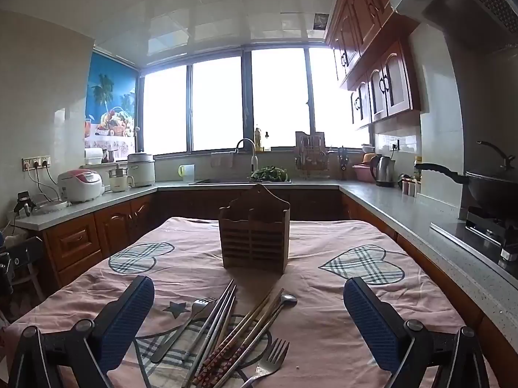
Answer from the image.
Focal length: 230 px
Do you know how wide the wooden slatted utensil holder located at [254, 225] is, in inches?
roughly 5.9 in
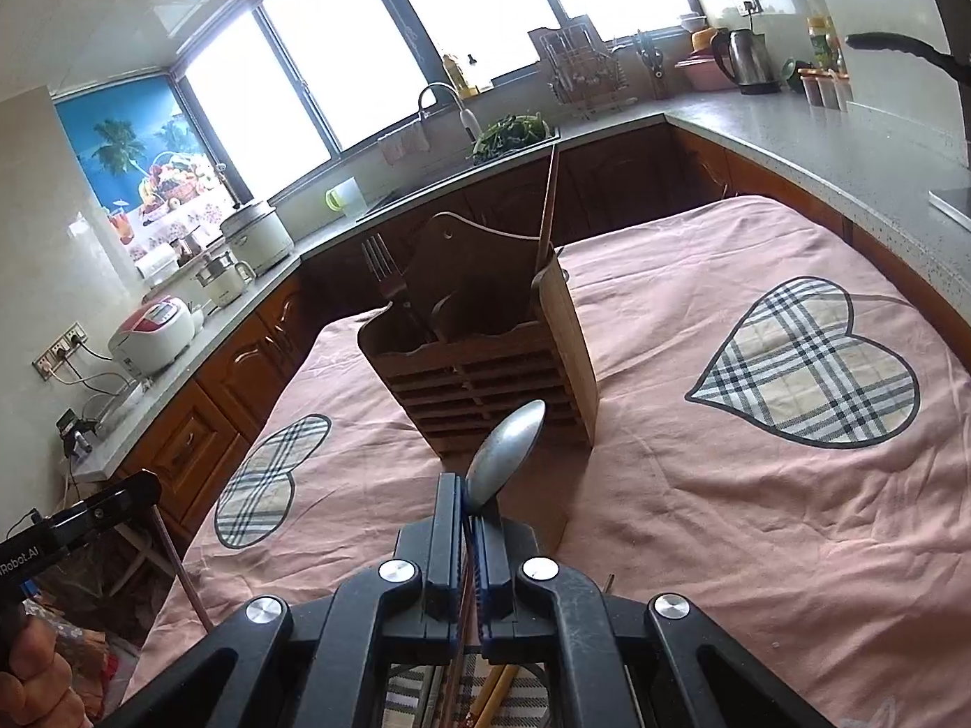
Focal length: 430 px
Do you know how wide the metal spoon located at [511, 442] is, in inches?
roughly 0.4 in
